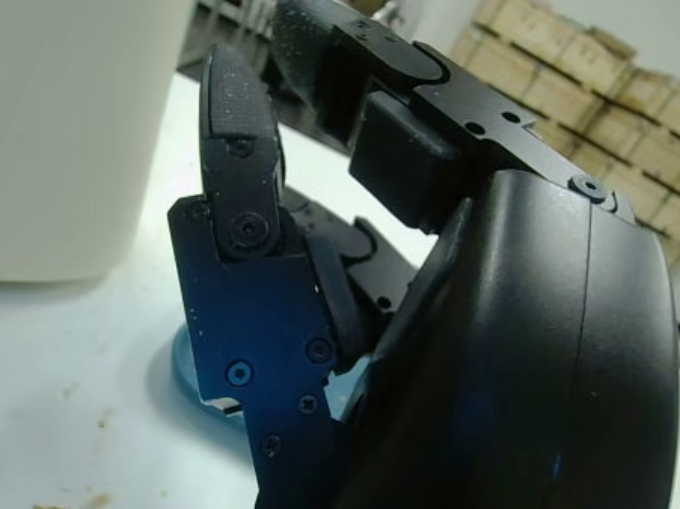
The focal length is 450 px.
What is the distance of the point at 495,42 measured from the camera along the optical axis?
2.498 meters

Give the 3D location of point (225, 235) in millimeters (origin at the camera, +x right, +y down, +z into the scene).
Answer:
(-19, -3, 78)

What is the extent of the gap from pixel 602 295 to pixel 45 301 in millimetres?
232

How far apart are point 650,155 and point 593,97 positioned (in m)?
0.452

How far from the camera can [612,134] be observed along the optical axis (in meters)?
2.548

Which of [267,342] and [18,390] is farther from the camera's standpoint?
[18,390]

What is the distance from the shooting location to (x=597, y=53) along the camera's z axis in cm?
246.3

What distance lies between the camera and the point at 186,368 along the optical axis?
0.207 meters

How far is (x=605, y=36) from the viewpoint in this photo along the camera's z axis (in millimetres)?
2436

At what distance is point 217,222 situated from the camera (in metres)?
0.079

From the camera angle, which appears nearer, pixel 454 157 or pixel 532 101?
pixel 454 157

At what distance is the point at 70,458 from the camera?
164 mm

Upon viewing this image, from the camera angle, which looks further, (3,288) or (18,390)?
(3,288)

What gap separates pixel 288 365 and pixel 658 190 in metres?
3.084

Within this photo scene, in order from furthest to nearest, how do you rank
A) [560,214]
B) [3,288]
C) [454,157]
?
[3,288] > [454,157] > [560,214]

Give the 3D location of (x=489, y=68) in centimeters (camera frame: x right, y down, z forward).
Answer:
(83.0, -103.2, 254.8)

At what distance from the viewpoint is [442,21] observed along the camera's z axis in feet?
8.613

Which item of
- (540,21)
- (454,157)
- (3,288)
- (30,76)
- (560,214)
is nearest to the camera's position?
(560,214)

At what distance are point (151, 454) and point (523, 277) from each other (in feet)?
0.561

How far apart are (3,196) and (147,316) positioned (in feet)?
0.268

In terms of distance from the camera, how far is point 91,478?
161 mm

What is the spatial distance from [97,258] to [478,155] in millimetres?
195

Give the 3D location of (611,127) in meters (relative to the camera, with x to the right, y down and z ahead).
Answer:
(1.540, -0.722, 2.557)
